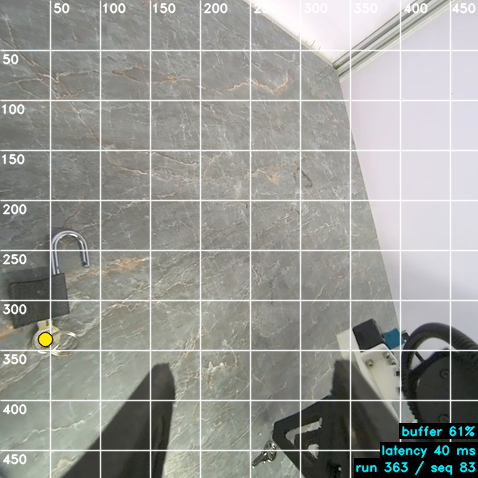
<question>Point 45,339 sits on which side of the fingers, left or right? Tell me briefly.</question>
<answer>With respect to the fingers, point 45,339 is located on the left.</answer>
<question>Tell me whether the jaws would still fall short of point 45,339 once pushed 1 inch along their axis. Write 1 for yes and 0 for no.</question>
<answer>1</answer>
